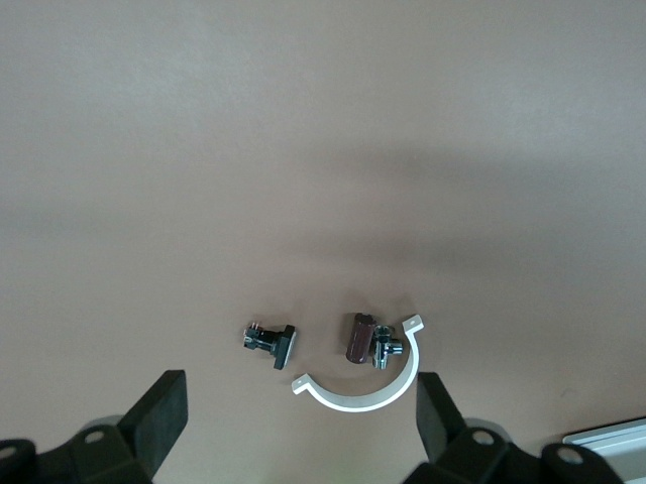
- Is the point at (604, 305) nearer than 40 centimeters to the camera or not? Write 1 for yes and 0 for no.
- 0
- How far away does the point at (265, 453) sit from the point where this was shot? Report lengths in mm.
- 589 millimeters
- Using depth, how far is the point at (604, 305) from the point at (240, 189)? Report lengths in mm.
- 510 millimeters
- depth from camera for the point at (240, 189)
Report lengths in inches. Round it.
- 18 inches
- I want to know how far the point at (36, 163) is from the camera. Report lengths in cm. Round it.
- 44 centimeters
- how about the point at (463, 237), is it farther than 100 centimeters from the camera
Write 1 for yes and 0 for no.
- 0
